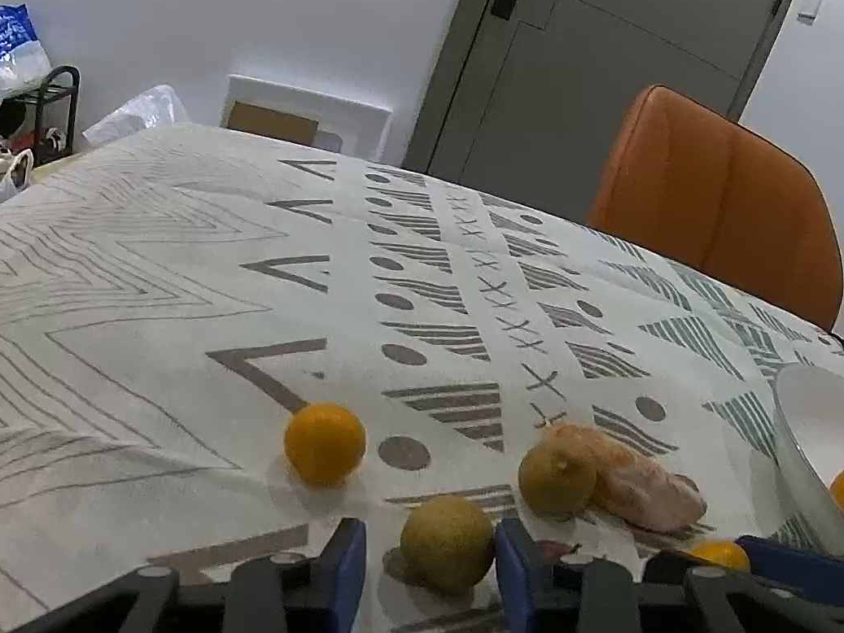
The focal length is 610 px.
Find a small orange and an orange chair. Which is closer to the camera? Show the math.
Small orange: at (324, 443), depth ~ 17.9 cm
Orange chair: at (717, 205), depth ~ 76.7 cm
Compare the depths: 17.9 < 76.7
Closer to the camera: small orange
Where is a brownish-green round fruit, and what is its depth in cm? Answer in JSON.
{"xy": [446, 543], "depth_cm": 15.3}
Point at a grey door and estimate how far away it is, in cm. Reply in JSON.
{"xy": [611, 10], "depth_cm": 136.2}
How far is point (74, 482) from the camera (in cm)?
15.0
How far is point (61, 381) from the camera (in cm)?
17.6
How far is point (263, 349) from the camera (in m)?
0.22
